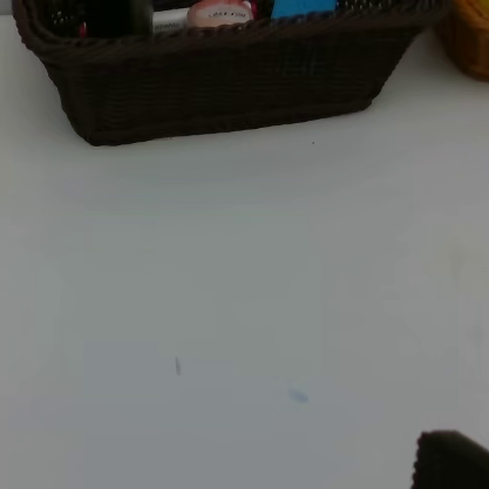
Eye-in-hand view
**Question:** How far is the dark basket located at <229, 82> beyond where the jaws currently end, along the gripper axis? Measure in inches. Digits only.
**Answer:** 15.7

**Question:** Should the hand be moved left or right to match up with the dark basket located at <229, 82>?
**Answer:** right

